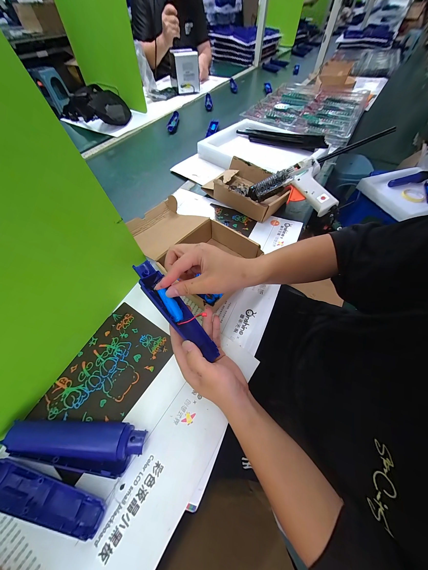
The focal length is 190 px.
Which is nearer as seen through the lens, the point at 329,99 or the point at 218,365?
the point at 218,365

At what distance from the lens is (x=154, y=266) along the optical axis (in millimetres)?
354

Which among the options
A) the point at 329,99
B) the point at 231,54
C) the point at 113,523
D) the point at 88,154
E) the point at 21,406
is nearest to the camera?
the point at 113,523

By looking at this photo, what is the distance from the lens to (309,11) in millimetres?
1298

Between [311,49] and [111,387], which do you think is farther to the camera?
[311,49]

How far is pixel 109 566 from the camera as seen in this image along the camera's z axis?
7.70 inches

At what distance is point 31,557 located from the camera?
0.660 feet

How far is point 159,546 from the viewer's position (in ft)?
0.670

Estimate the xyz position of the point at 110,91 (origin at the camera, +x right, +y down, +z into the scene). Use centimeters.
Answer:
(-43.9, -81.8, 78.4)

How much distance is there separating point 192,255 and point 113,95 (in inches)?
40.64

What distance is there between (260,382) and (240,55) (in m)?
1.869

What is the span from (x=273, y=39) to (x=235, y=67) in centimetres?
26.1

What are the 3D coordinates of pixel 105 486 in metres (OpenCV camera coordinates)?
(-0.134, 0.248, 0.229)

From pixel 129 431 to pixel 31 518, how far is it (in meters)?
0.117

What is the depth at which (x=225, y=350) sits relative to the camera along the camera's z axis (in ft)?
1.023

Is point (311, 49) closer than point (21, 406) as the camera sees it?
No

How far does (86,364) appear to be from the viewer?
0.305 m

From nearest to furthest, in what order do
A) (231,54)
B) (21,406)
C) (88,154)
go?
1. (21,406)
2. (88,154)
3. (231,54)

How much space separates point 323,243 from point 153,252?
305 millimetres

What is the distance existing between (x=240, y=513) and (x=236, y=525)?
0.021 meters

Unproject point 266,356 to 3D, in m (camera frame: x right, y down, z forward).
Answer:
(0.121, 0.165, 0.429)

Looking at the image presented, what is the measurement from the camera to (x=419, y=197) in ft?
2.515

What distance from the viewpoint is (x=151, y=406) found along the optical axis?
0.274m
